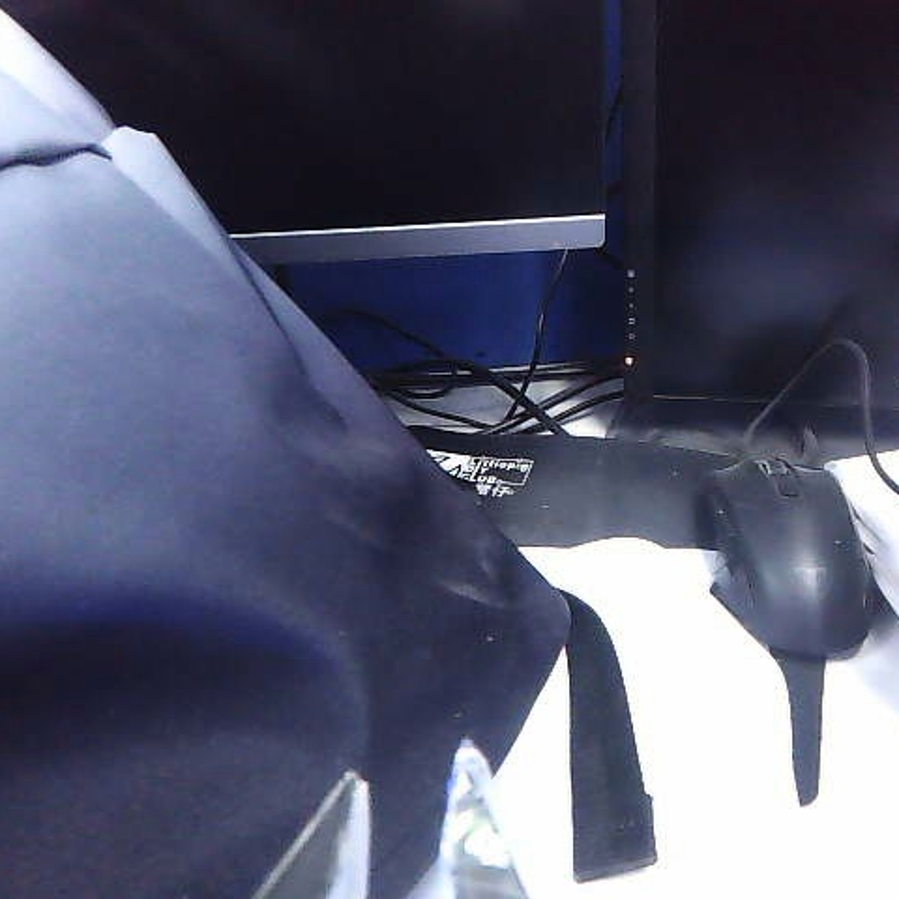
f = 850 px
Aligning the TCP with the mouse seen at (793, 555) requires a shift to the right.
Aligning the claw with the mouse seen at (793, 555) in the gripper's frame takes 13 centimetres right and 14 centimetres down.
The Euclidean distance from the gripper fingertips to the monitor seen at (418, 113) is 37 centimetres.
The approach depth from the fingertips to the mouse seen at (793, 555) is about 22 centimetres.
